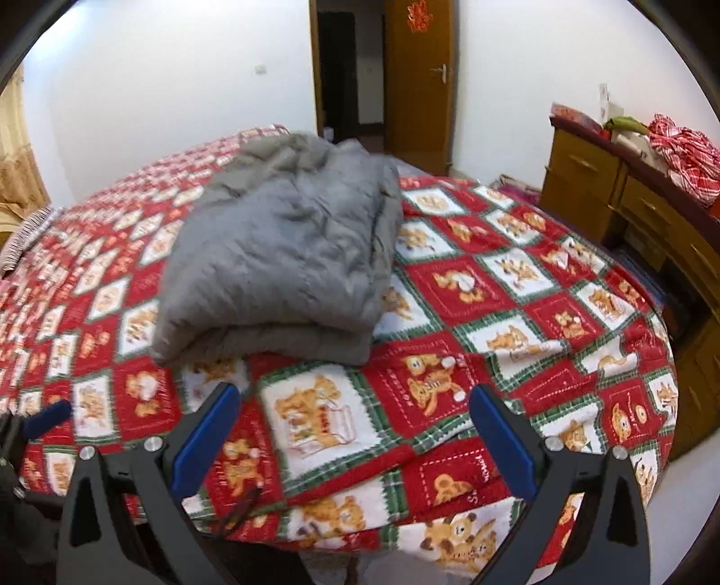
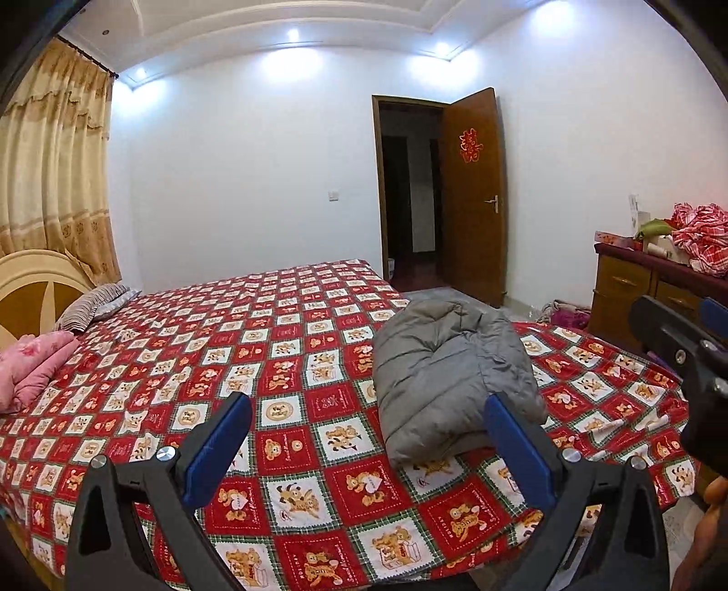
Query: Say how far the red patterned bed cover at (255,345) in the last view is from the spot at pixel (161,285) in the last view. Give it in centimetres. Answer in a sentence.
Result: Taking depth into account, the red patterned bed cover at (255,345) in the last view and the spot at pixel (161,285) in the last view are 191.6 cm apart.
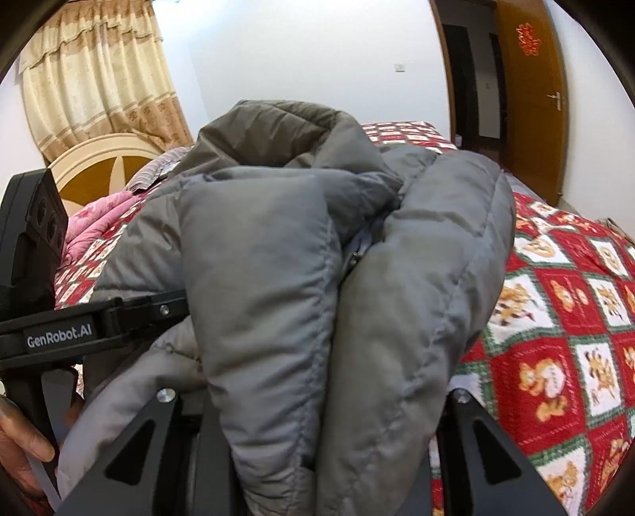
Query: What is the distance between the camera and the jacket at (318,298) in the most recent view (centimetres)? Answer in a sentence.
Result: The camera sees the jacket at (318,298) in the most recent view at a depth of 7.1 cm.
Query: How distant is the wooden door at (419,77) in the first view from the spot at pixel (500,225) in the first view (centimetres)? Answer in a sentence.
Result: Measured in 3D, the distance from the spot at pixel (500,225) in the first view to the wooden door at (419,77) in the first view is 213.6 cm.
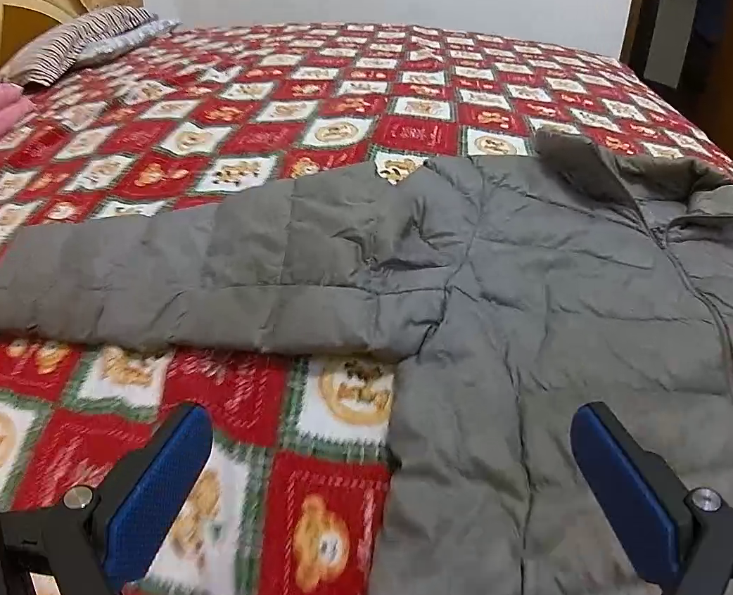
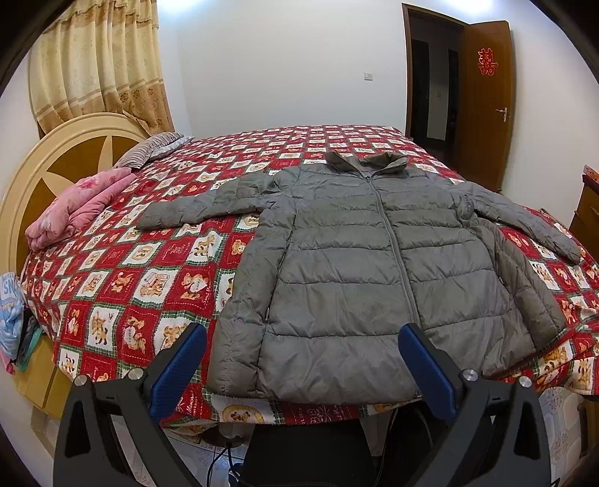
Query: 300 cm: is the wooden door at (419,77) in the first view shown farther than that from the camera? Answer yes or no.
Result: no
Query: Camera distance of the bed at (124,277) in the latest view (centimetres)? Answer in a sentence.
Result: The bed at (124,277) in the latest view lies at roughly 30.6 cm from the camera.
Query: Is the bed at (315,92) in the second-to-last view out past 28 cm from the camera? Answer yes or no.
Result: yes
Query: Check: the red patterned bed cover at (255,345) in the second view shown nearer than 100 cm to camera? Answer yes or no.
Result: yes
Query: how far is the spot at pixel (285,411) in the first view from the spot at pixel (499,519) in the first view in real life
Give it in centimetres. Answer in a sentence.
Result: The distance separating the spot at pixel (499,519) in the first view and the spot at pixel (285,411) in the first view is roughly 16.1 cm.
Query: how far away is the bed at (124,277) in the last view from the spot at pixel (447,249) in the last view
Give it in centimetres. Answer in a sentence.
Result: In the real scene, the spot at pixel (447,249) in the last view and the bed at (124,277) in the last view are separated by 49.5 cm, point to point.
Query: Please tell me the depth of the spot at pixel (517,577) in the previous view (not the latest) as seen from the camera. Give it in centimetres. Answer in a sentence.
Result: The z-distance from the camera to the spot at pixel (517,577) in the previous view (not the latest) is 12.5 cm.
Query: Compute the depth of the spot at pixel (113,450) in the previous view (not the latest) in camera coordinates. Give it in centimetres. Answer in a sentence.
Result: The spot at pixel (113,450) in the previous view (not the latest) has a depth from the camera of 19.0 cm.
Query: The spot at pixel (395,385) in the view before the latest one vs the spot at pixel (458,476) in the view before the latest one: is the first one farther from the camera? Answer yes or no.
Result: yes
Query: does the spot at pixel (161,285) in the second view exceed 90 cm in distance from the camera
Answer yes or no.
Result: yes
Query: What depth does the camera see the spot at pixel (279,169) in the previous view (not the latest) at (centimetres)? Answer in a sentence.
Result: The camera depth at the spot at pixel (279,169) in the previous view (not the latest) is 39.8 cm.
